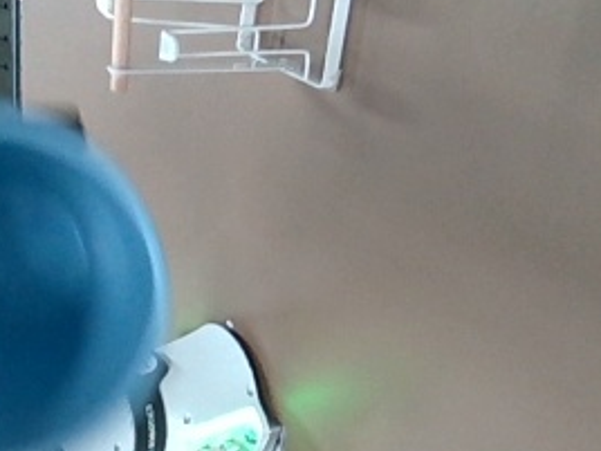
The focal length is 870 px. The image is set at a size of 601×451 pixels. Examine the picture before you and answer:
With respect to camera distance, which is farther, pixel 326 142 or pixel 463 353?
pixel 326 142

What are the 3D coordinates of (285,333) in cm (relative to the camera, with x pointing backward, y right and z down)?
(-89.2, -1.6, 11.1)

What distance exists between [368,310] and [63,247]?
614 millimetres

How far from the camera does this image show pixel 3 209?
0.181 metres

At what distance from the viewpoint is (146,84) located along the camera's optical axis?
1.065 metres

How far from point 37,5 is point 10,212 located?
123.2 cm

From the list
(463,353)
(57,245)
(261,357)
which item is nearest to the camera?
(57,245)

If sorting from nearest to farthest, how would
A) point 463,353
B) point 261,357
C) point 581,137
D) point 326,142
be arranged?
point 581,137
point 463,353
point 326,142
point 261,357

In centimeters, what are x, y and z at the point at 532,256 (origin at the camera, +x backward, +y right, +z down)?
(-63.5, 15.8, 2.4)

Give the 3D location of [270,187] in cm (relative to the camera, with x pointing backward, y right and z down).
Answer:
(-88.1, -3.3, -3.7)

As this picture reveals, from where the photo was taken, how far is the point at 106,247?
0.182 metres

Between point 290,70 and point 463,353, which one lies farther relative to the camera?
point 290,70

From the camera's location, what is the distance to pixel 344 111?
30.69 inches

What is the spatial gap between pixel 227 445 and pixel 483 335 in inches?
13.41

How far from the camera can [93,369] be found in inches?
7.14

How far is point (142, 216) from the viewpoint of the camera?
174mm

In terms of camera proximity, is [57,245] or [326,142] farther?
[326,142]

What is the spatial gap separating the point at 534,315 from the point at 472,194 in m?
0.101

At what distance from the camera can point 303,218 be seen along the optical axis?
84.6cm

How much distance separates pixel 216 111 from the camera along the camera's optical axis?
0.946 m

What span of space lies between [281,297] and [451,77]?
12.11 inches

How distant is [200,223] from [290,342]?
0.646 feet

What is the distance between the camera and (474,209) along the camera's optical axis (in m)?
0.675
